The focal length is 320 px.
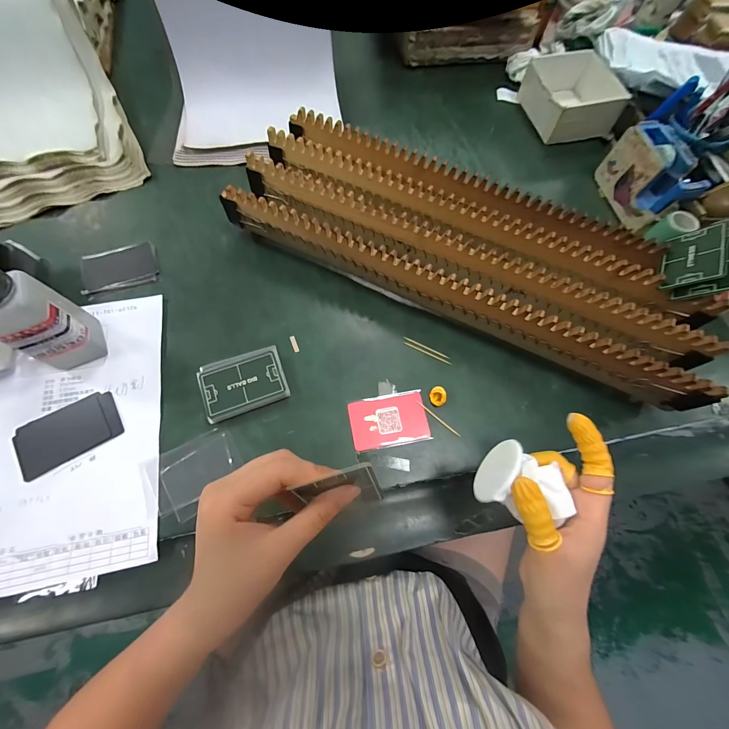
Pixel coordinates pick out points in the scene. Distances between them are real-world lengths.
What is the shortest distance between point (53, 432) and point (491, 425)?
473mm

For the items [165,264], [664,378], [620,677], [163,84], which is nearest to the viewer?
[664,378]

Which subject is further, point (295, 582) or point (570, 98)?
point (570, 98)

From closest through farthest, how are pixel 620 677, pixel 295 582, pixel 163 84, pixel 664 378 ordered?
pixel 664 378
pixel 295 582
pixel 163 84
pixel 620 677

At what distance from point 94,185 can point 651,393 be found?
0.76 m

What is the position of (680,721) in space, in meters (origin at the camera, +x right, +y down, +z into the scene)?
(0.866, 0.980, 0.875)

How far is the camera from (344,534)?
0.33 m

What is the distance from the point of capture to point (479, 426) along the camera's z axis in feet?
1.20

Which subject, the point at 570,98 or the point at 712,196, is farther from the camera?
the point at 570,98

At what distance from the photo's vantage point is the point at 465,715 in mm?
216

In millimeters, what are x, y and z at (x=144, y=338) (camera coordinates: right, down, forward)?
(-262, -31, 379)

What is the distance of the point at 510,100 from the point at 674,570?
135.7cm

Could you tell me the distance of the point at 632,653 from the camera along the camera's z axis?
35.40 inches

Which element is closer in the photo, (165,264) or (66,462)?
(66,462)

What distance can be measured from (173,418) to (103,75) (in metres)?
0.59

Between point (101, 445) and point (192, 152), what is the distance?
0.45 m

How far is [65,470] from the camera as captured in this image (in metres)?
0.32

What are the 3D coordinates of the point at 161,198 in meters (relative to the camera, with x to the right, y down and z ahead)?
(-0.292, -0.239, 0.459)

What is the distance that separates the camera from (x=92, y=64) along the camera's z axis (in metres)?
0.50

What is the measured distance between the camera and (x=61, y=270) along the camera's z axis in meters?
0.41

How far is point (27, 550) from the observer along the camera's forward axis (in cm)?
29.5

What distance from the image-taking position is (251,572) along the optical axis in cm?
19.0

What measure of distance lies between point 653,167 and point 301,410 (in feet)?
1.84
